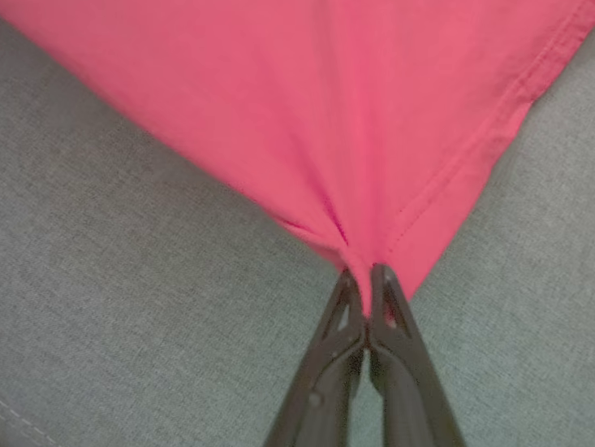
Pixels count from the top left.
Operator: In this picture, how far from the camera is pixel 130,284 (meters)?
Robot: It's roughly 0.183 metres from the lens.
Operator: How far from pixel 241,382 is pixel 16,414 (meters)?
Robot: Roughly 0.097 metres.
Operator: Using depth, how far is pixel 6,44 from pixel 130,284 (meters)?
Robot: Around 0.137 metres.
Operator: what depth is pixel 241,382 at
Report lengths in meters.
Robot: It's 0.170 metres away.
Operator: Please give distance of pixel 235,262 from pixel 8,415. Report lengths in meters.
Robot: Just about 0.115 metres.
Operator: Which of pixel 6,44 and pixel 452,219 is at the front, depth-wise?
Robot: Pixel 452,219 sits closer.
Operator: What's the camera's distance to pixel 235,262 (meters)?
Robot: It's roughly 0.182 metres from the lens.
